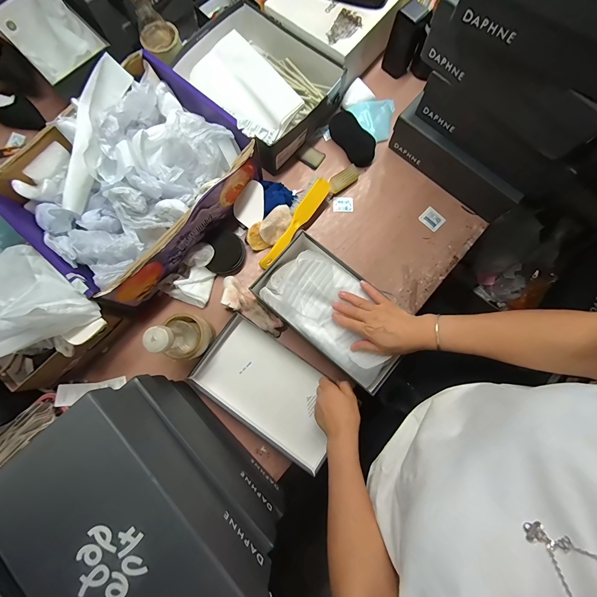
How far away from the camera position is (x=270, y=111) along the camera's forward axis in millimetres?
669

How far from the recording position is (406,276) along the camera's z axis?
2.071ft

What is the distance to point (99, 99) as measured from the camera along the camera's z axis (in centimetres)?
50.9

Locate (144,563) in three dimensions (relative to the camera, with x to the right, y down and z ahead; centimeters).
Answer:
(-15.6, 26.8, 29.5)

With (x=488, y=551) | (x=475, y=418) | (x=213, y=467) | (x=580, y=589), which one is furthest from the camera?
(x=213, y=467)

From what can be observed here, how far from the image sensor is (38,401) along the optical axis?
536 mm

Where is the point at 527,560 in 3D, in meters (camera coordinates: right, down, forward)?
(0.141, 0.161, 0.180)

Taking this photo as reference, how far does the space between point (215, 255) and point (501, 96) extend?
560mm

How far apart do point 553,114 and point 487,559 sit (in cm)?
56.1

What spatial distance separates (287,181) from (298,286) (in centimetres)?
28.4

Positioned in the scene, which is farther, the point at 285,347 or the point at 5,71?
the point at 5,71

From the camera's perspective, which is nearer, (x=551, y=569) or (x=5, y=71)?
(x=551, y=569)

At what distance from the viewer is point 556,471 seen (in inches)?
7.85

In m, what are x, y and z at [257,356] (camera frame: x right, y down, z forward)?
(-0.085, 0.120, 0.602)

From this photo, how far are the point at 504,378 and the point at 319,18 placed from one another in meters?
0.782

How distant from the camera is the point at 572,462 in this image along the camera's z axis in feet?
0.641

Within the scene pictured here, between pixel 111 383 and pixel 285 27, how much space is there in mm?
841

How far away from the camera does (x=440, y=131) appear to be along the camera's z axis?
590mm

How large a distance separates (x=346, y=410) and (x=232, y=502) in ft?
0.691

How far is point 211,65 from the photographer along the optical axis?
671 mm

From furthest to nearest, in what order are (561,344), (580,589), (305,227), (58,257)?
(305,227) → (58,257) → (561,344) → (580,589)

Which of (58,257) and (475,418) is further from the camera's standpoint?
(58,257)

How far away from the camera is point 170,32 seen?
647 millimetres
